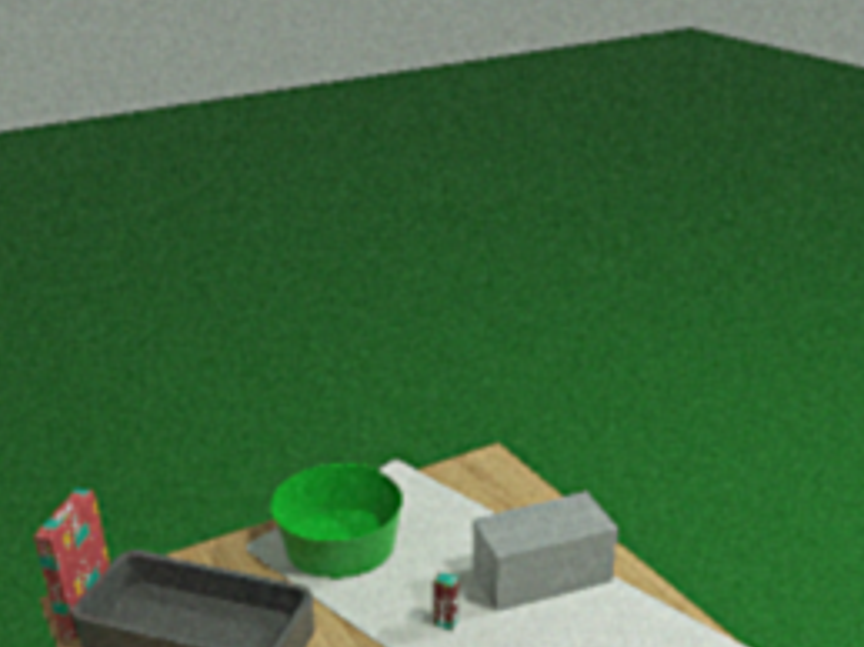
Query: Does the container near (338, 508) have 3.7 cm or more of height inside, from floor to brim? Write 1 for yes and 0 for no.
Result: 1
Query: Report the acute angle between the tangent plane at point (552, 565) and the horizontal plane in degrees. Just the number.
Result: 89
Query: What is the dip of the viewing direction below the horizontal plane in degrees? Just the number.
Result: 26
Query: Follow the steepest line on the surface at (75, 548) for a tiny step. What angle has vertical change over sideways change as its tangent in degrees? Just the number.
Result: 90
